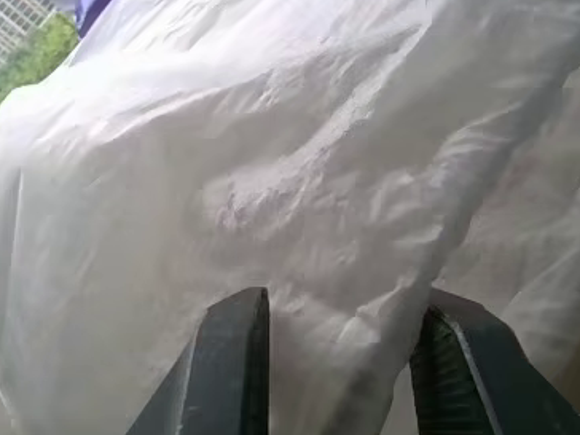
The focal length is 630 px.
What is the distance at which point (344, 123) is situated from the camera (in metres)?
0.118

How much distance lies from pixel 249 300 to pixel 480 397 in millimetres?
36

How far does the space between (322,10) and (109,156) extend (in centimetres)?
6.2

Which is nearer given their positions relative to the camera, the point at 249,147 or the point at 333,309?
the point at 333,309

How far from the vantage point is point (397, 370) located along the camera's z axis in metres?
0.081

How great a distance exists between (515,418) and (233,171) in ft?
0.274

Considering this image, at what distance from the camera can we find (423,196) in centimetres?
10.0

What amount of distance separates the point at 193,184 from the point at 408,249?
62 millimetres

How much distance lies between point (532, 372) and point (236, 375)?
34 mm

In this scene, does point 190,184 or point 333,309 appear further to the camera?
point 190,184

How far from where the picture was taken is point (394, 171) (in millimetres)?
107

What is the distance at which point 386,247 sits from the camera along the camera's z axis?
97 mm

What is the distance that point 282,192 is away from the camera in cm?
11.9

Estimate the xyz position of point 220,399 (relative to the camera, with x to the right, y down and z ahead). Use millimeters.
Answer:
(-8, 20, 68)

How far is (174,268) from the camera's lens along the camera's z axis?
13.2cm

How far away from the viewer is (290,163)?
0.123 meters

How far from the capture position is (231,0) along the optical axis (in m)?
0.198

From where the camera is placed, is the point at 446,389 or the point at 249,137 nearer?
the point at 446,389

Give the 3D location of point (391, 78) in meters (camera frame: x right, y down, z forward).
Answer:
(0.018, -0.025, 0.117)

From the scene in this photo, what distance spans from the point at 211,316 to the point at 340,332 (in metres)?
0.019

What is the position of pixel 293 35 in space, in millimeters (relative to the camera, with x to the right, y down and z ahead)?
(1, -42, 152)
